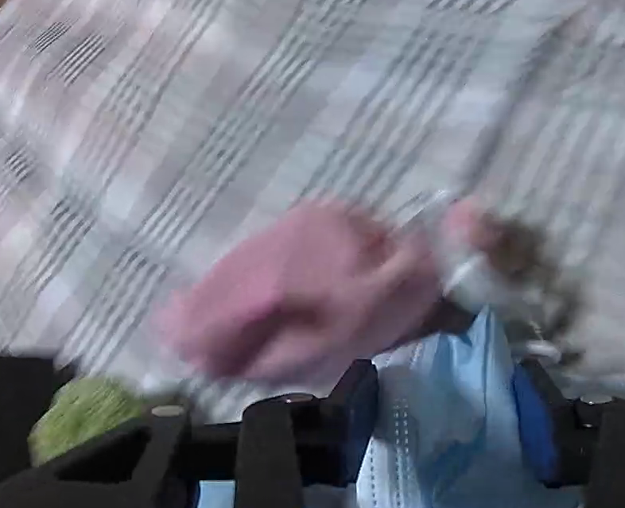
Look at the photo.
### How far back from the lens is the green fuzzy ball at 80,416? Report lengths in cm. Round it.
~22 centimeters.

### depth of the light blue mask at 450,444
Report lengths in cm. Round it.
~12 centimeters.

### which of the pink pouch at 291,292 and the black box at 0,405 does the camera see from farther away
The black box.

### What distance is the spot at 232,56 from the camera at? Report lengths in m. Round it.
~0.36 meters.

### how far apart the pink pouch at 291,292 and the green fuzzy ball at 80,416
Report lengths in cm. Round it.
~11 centimeters.

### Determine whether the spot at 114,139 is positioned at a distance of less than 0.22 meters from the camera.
No.

